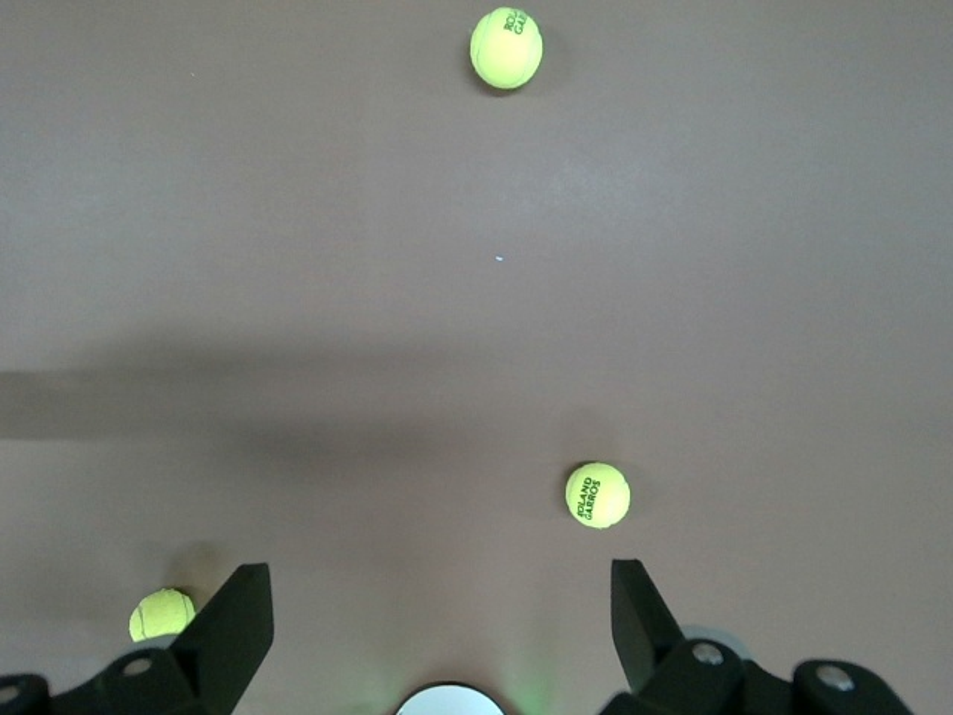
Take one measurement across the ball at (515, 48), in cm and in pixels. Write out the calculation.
Real size ≈ 6.7 cm
Edge pixels: (471, 48), (542, 48)
Size in pixels = 542 - 471 = 71 px
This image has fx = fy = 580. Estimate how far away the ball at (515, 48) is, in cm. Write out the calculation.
Depth = focal length × real size / size in pixels = 580 × 6.7 / 71 = 54.7 cm
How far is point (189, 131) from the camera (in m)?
0.595
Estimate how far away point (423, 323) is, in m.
0.629
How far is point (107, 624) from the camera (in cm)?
70.6
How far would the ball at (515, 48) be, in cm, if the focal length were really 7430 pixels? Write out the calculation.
Depth = focal length × real size / size in pixels = 7430 × 6.7 / 71 = 701.1 cm
